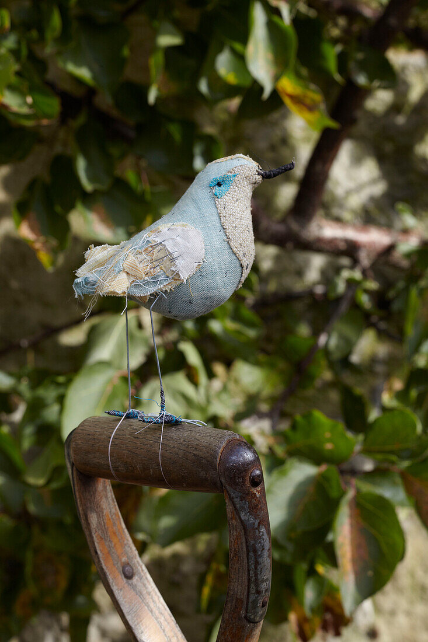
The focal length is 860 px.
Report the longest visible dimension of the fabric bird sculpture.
7.5 inches
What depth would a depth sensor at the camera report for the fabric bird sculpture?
21.5 inches
